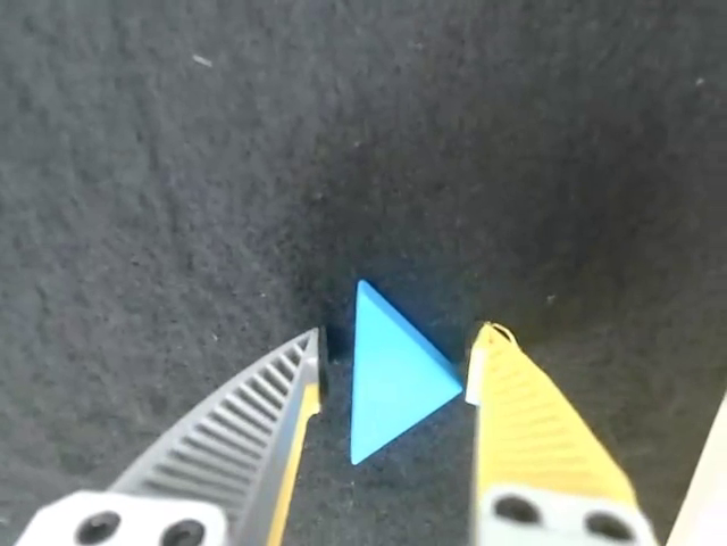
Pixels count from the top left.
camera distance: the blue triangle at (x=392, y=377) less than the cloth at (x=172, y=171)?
No.

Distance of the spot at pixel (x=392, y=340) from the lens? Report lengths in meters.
0.110

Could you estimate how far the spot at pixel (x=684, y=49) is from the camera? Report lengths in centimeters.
8.7

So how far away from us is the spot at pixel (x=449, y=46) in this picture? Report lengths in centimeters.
8.5

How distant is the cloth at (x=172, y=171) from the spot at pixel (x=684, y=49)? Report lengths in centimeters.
9.1

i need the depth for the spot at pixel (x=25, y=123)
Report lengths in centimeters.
8.9

